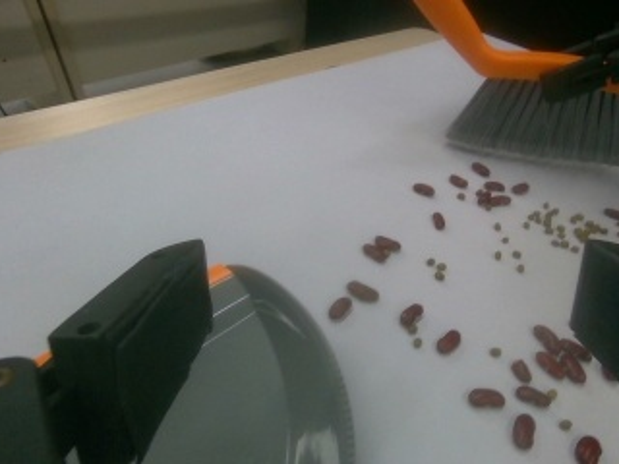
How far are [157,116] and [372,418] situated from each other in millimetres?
297

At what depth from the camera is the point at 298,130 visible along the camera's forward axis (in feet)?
1.170

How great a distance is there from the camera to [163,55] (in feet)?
4.726

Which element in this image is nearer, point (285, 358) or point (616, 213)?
point (285, 358)

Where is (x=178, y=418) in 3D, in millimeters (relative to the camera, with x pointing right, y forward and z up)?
(-52, 174, -76)

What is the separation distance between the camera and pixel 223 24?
150.9cm

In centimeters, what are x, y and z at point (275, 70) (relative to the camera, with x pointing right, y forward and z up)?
(-3.9, 50.2, 19.2)

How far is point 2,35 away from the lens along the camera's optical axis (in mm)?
1145

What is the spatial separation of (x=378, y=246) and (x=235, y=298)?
0.297 feet

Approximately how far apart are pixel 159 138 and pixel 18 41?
114.5 centimetres

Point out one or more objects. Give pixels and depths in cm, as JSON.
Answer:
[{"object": "pan", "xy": [258, 385], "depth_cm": 18.5}]

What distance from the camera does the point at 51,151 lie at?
0.318 metres

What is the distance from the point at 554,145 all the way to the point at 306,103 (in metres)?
0.219

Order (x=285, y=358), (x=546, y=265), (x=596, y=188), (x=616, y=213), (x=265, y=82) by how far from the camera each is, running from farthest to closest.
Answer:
(x=265, y=82) → (x=596, y=188) → (x=616, y=213) → (x=546, y=265) → (x=285, y=358)

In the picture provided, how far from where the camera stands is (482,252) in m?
0.253

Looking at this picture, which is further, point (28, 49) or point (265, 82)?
point (28, 49)

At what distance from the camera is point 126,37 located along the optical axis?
1.344m

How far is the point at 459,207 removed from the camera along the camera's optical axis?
0.286 meters
